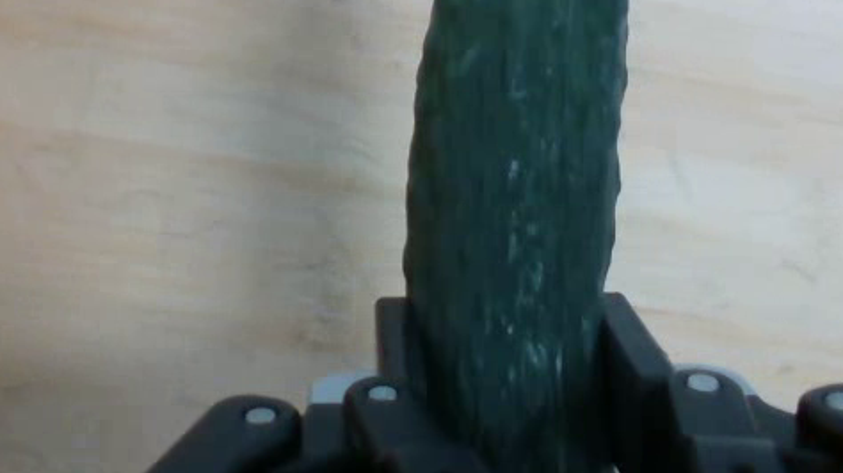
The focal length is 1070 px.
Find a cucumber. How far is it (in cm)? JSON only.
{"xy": [525, 164], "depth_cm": 16.6}
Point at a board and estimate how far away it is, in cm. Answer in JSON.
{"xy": [168, 164], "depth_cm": 27.8}
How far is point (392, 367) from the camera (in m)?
0.163
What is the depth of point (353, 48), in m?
0.300
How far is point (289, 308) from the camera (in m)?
0.272
